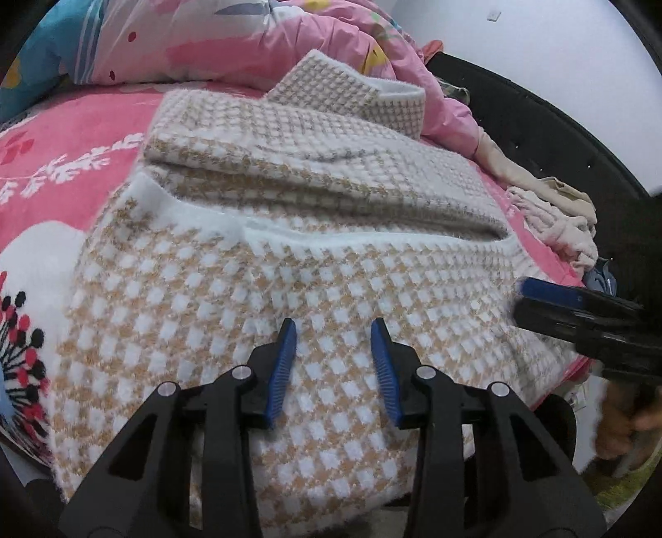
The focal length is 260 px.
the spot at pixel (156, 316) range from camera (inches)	3
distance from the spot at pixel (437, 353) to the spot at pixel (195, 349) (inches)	5
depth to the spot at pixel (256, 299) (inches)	4
